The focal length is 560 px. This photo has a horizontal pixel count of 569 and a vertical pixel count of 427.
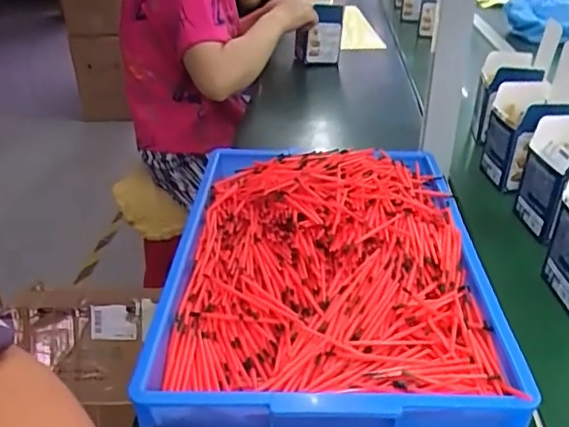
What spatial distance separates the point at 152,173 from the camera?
126.5 centimetres

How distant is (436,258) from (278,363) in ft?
0.61

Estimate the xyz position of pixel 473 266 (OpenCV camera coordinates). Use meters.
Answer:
(0.176, 0.050, 0.516)

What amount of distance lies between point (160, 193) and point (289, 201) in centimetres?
76.2

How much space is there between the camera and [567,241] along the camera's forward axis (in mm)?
541

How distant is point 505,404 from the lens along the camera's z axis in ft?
1.23

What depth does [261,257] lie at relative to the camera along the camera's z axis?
554mm

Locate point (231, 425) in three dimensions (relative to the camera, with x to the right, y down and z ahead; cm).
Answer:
(-3.8, 15.3, 40.4)

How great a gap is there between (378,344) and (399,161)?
0.28 m

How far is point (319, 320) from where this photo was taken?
1.566ft

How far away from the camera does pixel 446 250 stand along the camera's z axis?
534 millimetres

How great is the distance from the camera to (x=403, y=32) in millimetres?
1707

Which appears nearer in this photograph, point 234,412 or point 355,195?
point 234,412

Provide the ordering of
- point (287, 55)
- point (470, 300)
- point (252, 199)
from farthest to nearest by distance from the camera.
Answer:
point (287, 55)
point (252, 199)
point (470, 300)

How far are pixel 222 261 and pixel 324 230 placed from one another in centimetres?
10.3

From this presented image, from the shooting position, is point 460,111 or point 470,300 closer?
point 470,300

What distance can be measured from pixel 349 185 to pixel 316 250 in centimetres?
9.7

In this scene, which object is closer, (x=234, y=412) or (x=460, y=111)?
(x=234, y=412)

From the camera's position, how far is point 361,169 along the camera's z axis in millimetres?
646

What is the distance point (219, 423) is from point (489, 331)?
0.23 metres

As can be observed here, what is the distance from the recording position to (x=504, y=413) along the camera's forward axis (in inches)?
15.09

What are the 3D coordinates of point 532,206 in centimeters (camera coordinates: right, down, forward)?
(30.1, -0.8, 67.2)

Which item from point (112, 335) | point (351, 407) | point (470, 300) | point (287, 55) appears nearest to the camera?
point (351, 407)
